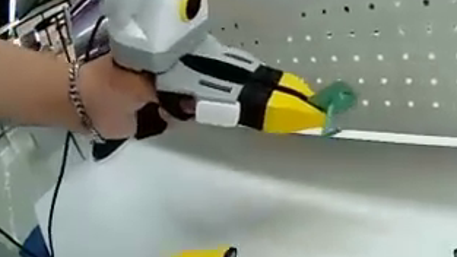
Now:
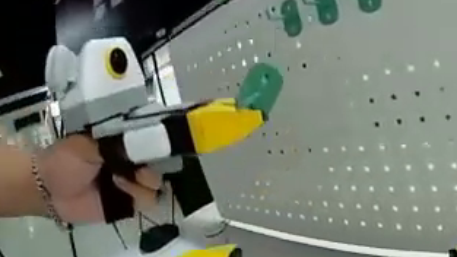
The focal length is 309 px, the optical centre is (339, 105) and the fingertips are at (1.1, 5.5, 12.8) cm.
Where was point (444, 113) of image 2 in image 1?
[394, 0]
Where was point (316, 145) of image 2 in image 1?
[261, 33]
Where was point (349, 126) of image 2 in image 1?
[293, 8]
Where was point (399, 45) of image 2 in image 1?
out of view
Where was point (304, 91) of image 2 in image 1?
out of view
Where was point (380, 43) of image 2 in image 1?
out of view
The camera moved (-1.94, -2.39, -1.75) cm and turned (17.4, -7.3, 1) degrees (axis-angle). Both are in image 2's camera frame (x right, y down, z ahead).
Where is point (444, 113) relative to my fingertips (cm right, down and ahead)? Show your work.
In image 1: (394, 0)
Lens distortion: too large to triangulate
Depth ≈ 28.9 cm
Right of the camera ≈ 10.2 cm
Down from the camera ≈ 0.7 cm
Offset = (right, down, depth) − fingertips = (10.2, 0.7, 28.9) − (1.1, 5.5, 12.8) = (9.1, -4.8, 16.1) cm
Is that point where the fingertips would close? no
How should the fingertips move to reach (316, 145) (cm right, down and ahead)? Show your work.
In image 1: (261, 33)
Lens distortion: too large to triangulate
Depth ≈ 38.5 cm
Right of the camera = (x − centre x) × depth / focal length = (316 − 339) × 38.5 / 309 = -2.9 cm
Down from the camera = (y − centre y) × depth / focal length = (145 − 105) × 38.5 / 309 = 5.0 cm
Offset = (right, down, depth) − fingertips = (-2.9, 5.0, 38.5) − (1.1, 5.5, 12.8) = (-4.0, -0.5, 25.7) cm
Is that point where the fingertips would close? no
